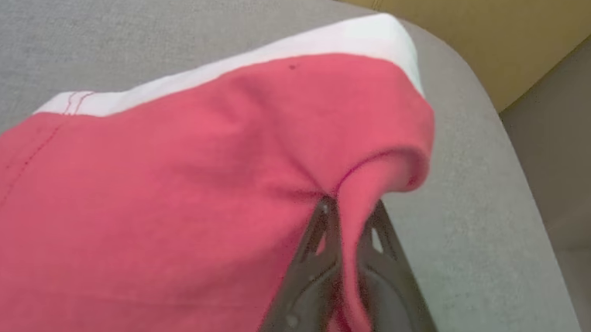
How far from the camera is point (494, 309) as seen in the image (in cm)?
19.7

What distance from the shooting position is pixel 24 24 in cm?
21.9

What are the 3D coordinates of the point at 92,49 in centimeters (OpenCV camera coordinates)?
(-10.8, -6.2, 21.8)

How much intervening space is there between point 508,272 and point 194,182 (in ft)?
0.614

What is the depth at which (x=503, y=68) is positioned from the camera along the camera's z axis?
452 millimetres

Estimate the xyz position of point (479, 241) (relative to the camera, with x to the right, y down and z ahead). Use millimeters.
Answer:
(112, 47, 220)

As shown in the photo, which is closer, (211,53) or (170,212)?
(170,212)

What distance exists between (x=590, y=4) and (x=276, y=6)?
343mm

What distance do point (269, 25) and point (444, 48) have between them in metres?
0.163

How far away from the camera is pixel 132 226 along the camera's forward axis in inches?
5.89

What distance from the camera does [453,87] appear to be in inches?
11.91

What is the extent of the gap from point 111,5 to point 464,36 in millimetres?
336

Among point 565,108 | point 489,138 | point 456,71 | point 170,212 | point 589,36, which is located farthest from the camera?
point 565,108

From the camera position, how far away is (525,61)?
1.455ft

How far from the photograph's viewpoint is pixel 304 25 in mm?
287

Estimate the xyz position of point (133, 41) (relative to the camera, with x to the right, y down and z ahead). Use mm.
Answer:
(-91, -71, 229)

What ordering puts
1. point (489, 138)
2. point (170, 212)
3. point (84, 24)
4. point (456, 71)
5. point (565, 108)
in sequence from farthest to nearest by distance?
point (565, 108) > point (456, 71) > point (489, 138) > point (84, 24) > point (170, 212)

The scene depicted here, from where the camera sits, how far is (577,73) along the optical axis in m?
0.460

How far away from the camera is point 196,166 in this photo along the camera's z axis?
15.3cm

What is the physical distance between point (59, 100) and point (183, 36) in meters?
0.082

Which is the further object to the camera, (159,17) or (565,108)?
(565,108)

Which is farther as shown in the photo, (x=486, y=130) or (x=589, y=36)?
(x=589, y=36)

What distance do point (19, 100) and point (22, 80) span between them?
0.013 metres
